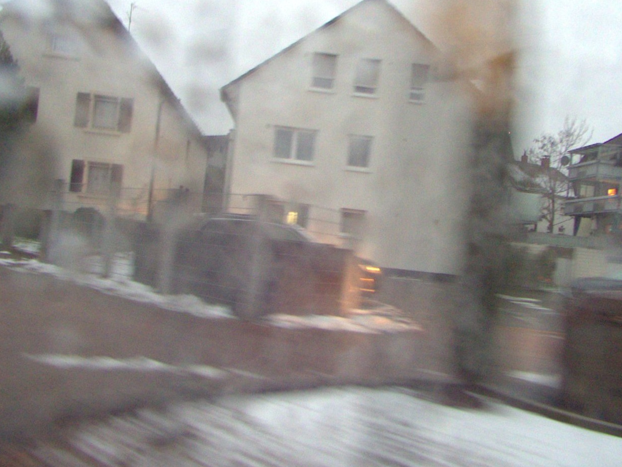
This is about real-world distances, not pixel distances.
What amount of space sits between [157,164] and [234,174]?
3616mm

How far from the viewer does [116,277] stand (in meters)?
9.65

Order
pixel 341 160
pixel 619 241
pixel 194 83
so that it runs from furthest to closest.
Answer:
1. pixel 619 241
2. pixel 341 160
3. pixel 194 83

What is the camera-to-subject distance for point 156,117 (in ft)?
66.0

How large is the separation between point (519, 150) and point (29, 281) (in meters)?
8.03

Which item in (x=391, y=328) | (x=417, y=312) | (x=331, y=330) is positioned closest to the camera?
(x=417, y=312)

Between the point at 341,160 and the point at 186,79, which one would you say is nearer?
the point at 186,79

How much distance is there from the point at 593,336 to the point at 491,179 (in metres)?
2.27

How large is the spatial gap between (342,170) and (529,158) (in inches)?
609

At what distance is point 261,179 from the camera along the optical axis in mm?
19745

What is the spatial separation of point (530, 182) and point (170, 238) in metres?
6.06

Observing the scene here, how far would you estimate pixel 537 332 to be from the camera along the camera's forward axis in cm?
1012

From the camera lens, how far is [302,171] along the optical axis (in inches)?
780

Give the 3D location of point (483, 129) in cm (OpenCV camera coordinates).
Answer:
(157, -91, 455)

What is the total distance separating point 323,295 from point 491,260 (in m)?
4.22

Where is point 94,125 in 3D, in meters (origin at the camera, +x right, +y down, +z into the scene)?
(-8.83, -4.24, 20.23)

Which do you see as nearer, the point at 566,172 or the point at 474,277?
the point at 474,277

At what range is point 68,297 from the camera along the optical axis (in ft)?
25.2

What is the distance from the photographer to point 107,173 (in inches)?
797

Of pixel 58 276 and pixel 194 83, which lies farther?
pixel 58 276

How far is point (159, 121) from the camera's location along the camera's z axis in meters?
20.4

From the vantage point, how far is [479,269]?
442 centimetres

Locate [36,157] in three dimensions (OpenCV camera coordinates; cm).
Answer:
(-1103, -293, 1990)
